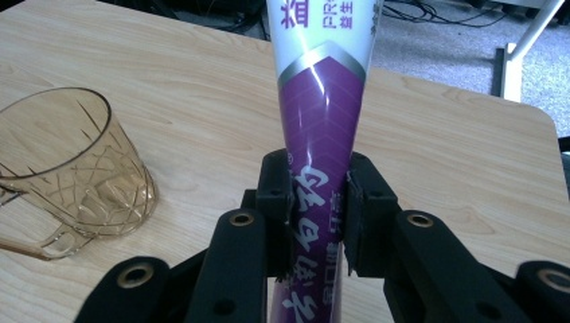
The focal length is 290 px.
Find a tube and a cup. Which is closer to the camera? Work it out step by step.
Tube: pixel (323, 30), depth ≈ 7.7 cm
Cup: pixel (74, 170), depth ≈ 17.0 cm
Compare the depths: 7.7 < 17.0
Answer: tube
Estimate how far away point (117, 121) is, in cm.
19.7
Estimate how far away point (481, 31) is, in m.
1.547
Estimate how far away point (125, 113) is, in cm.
33.4
